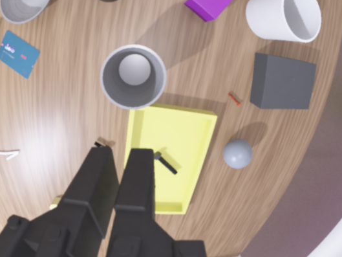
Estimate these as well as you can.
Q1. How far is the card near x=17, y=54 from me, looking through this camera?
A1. about 235 millimeters

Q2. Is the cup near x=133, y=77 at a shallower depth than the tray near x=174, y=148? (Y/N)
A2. Y

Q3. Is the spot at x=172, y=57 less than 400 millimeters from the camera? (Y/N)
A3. Y

